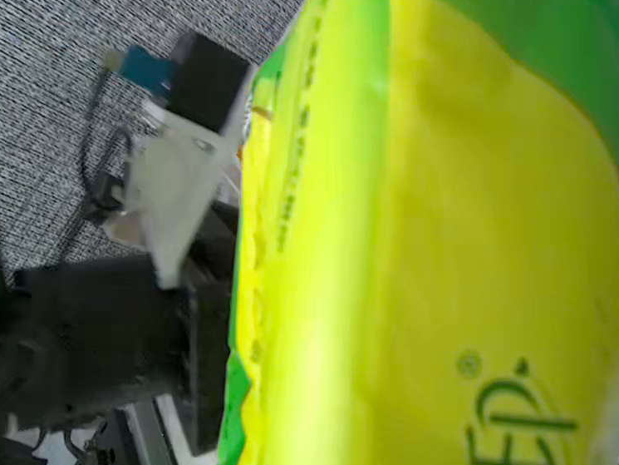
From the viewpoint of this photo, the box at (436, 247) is 57 mm away.
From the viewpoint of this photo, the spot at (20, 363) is 210 mm away.
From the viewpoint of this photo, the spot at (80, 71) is 655 mm away.
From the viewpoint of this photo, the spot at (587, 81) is 57 mm away.
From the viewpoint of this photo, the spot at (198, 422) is 235 mm away.
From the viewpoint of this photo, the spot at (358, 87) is 60 mm away.
